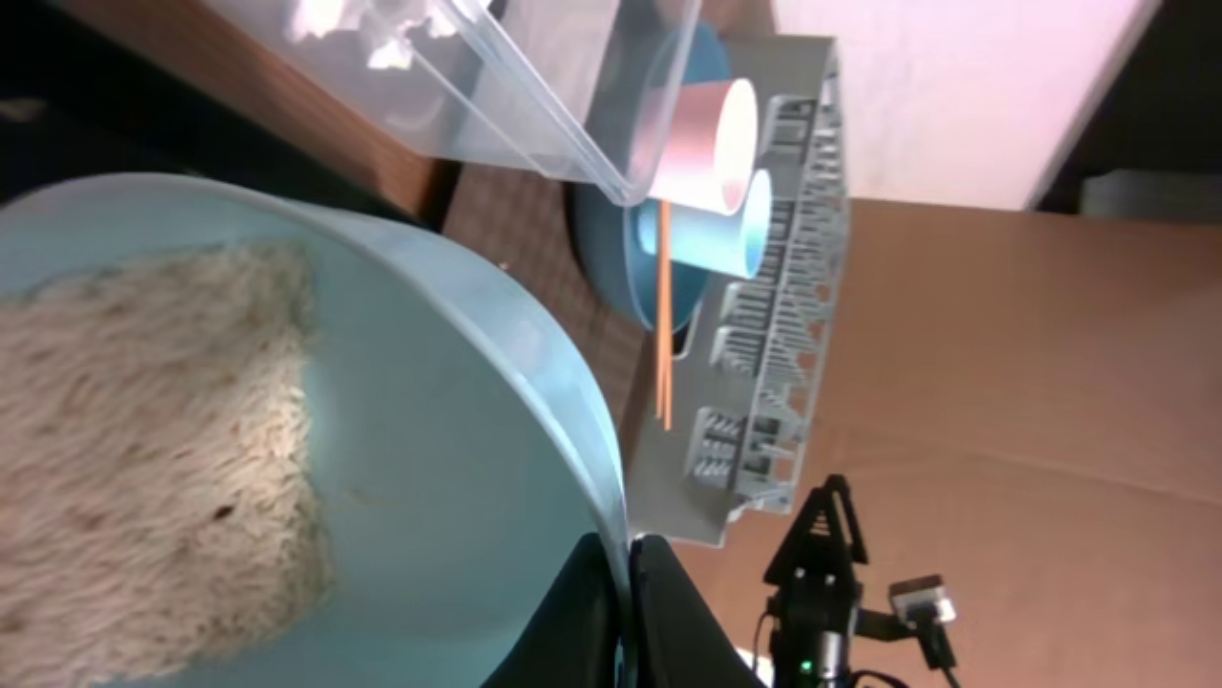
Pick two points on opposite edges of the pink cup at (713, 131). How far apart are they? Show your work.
Actual size ≈ 6.9 cm
Edge pixels: (695, 208), (726, 83)
Apparent size = √((726 − 695)² + (208 − 83)²) = 129 px
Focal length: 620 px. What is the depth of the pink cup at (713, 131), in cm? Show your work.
Depth = focal length × actual size / apparent size = 620 × 6.9 / 129 = 33.2 cm
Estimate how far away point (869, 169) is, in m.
1.00
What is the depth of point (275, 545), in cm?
13.9
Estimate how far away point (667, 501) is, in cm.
51.2
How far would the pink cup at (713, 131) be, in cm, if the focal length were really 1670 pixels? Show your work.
Depth = focal length × actual size / apparent size = 1670 × 6.9 / 129 = 89.3 cm
